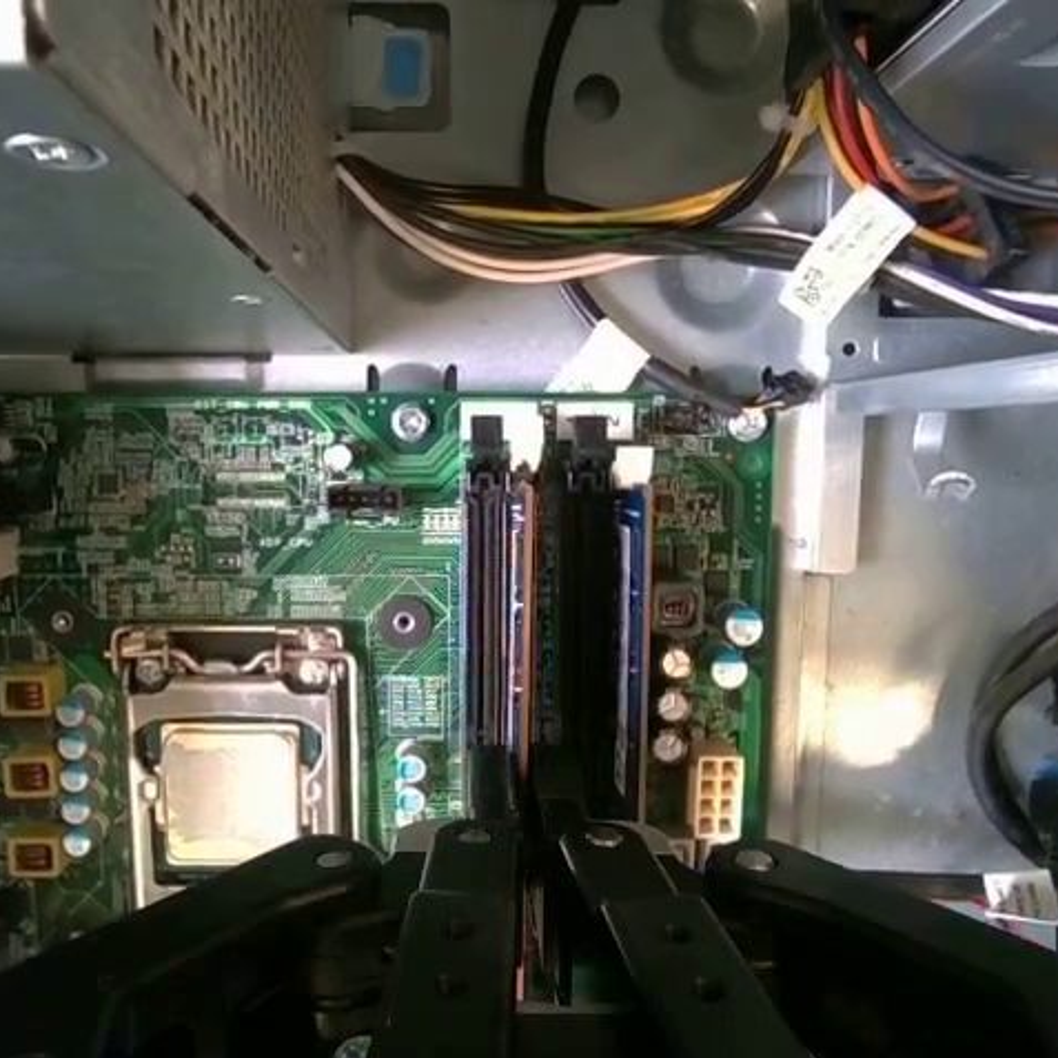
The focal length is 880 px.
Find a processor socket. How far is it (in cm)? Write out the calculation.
Pixel: (242, 766)
Opposite edges: (129, 768), (356, 745)
Size in the image = √((356 − 129)² + (768 − 745)²) = 228 px
True size ≈ 5.0 cm
Depth = focal length × true size ÷ size in the image = 880 × 5.0 ÷ 228 = 19.3 cm
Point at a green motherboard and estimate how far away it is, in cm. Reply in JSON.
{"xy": [85, 648], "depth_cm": 19.2}
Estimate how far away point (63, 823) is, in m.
0.194
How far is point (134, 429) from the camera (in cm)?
18.8
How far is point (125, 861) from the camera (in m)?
0.196
